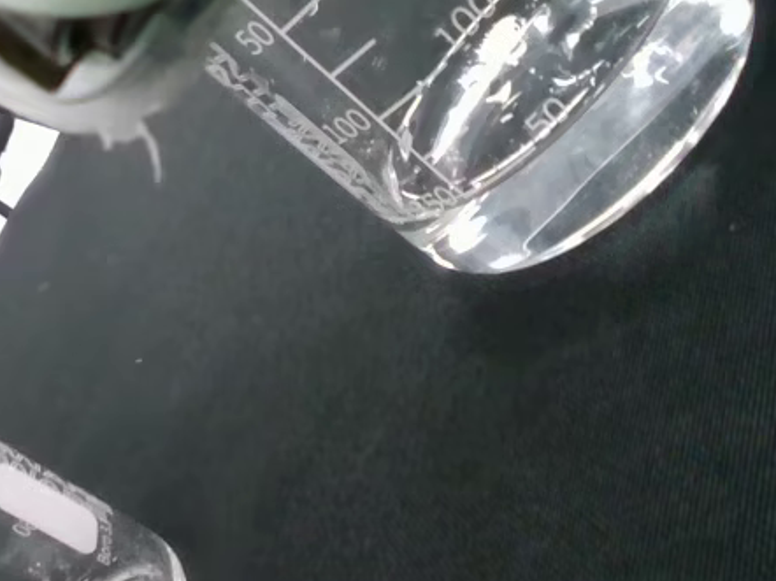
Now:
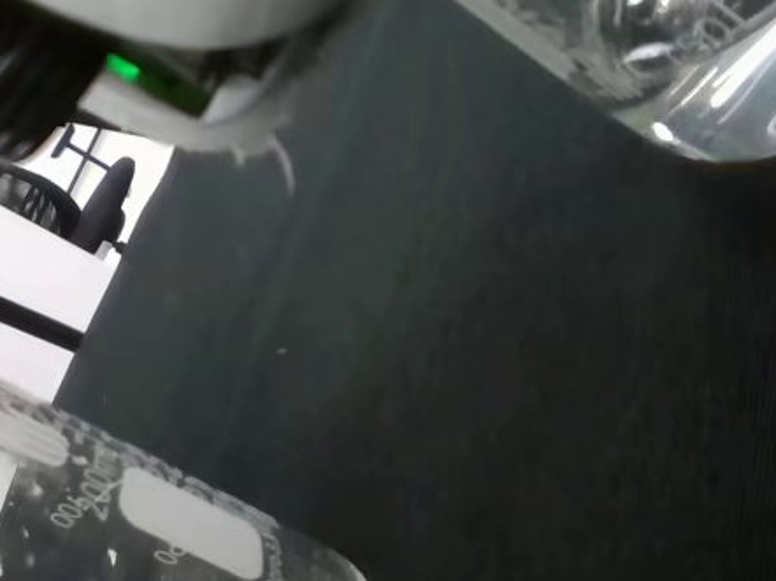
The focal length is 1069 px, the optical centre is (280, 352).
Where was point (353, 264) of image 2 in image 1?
[201, 293]
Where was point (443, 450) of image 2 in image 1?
[246, 461]
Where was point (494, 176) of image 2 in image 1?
[313, 243]
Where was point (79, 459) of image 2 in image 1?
out of view
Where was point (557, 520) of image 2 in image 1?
[312, 522]
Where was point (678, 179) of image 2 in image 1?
[427, 280]
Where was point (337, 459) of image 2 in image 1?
[169, 458]
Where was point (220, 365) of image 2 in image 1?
[82, 362]
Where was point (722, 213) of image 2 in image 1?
[446, 312]
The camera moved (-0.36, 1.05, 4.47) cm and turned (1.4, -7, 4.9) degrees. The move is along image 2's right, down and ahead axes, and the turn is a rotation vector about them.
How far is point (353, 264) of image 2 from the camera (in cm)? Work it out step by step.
In image 1: (201, 293)
Lens distortion: small
Corrected for the turn = (201, 293) rotated by (-1.4, 7, -4.9) degrees = (328, 321)
Parallax in y = 321 − 264 = 57 px
Pixels from centre = 321 − 352 = -31 px
Depth = (focal length × move down − pixels from centre × move ahead) / parallax = (1069 × 1.05 − (-31) × 4.47) / 57 = (1122.45 − (-138.57)) / 57 = 1261.02 / 57 = 22.1 cm
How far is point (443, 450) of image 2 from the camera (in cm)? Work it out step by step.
In image 1: (246, 461)
Lens distortion: small
Corrected for the turn = (246, 461) rotated by (-1.4, 7, -4.9) degrees = (387, 485)
Parallax in x = 387 − 443 = -56 px
Pixels from centre = 387 − 280 = 107 px
Depth = (focal length × move right − pixels from centre × move ahead) / parallax = (1069 × (-0.36) − 107 × 4.47) / (-56) = (-384.84 − 478.29) / (-56) = -863.13 / (-56) = 15.4 cm
